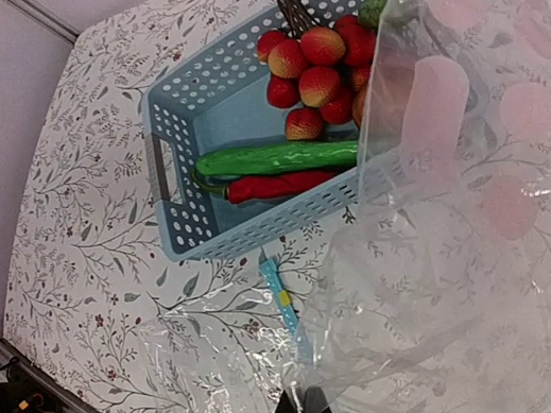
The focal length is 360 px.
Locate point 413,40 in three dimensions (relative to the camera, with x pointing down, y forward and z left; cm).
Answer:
(-15.5, 29.5, -12.6)

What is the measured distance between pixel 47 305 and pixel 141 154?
311 mm

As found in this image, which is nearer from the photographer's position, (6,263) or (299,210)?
(299,210)

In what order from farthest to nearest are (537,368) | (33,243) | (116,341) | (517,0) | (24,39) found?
(24,39) > (33,243) > (116,341) > (517,0) > (537,368)

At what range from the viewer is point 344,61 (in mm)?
312

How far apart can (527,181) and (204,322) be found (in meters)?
0.349

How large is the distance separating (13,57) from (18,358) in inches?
24.89

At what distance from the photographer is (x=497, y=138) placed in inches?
10.99

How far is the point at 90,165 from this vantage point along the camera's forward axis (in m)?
0.534

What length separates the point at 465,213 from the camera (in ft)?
0.926

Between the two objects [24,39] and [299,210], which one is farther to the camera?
[24,39]

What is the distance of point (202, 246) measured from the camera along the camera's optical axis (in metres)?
0.293

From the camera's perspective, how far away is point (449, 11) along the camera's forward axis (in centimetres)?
30.9

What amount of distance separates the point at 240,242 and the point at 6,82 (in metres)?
0.711

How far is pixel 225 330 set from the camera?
14.11 inches

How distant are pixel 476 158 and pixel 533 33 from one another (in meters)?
0.168

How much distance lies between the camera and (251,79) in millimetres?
411

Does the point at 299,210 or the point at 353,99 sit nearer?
the point at 299,210

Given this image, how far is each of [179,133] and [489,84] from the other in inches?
13.22

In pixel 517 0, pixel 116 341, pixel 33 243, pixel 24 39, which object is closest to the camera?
pixel 517 0

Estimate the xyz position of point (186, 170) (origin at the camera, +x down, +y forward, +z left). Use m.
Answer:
(-0.039, 0.386, 0.097)

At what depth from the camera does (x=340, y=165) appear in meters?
0.317

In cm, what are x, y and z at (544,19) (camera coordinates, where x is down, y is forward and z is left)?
(-20.7, 28.0, -28.7)
